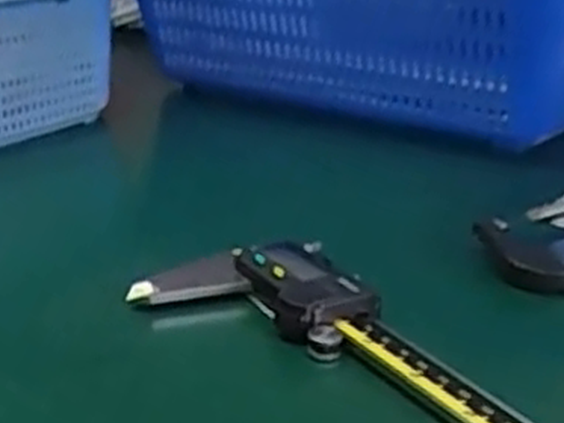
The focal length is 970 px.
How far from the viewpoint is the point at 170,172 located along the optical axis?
2.102 feet

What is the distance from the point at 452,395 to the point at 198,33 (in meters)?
0.36

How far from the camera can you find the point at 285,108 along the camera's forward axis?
1.977 feet

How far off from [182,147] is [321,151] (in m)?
0.10

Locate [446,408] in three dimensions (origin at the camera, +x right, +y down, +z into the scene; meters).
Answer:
(0.048, 0.057, 0.278)

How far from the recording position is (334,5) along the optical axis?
0.53 metres

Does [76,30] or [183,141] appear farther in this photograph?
[183,141]

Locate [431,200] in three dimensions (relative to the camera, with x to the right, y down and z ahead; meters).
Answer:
(0.081, -0.006, 0.530)

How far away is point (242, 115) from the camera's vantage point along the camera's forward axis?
62.0 cm

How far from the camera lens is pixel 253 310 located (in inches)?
13.94

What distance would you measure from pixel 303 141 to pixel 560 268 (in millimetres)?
263

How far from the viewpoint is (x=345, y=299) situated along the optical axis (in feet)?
1.08

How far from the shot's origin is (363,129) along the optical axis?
1.876 feet

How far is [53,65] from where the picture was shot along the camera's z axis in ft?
1.77

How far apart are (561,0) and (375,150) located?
0.14 metres

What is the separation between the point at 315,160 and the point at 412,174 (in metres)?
0.07

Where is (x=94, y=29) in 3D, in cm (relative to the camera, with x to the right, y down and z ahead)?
(-10.3, -9.9, 54.4)

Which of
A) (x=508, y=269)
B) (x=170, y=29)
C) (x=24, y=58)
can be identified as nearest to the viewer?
(x=508, y=269)

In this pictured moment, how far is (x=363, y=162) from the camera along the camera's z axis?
568 millimetres

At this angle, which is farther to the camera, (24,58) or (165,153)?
(165,153)

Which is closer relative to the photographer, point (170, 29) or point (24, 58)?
point (24, 58)

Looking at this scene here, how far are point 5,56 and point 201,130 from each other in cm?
14.9

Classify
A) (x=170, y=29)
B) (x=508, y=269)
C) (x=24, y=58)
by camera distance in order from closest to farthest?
(x=508, y=269), (x=24, y=58), (x=170, y=29)
